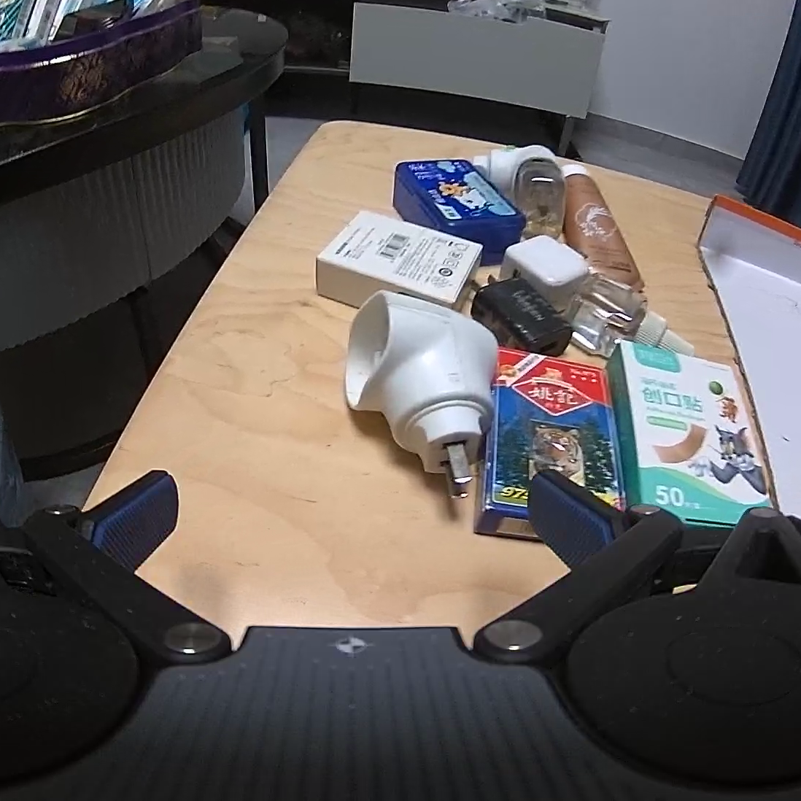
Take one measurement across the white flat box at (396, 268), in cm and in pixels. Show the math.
True size ≈ 7.8 cm
Edges: (325, 246), (468, 292)
Apparent size = √((468 - 325)² + (292 - 246)²) = 150 px
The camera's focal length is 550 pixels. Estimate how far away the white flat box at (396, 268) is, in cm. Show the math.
Depth = focal length · true size / apparent size = 550 · 7.8 / 150 = 28.6 cm
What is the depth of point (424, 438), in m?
0.194
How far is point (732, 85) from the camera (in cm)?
134.4
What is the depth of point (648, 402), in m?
0.210
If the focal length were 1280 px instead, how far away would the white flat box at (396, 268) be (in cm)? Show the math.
Depth = focal length · true size / apparent size = 1280 · 7.8 / 150 = 66.6 cm
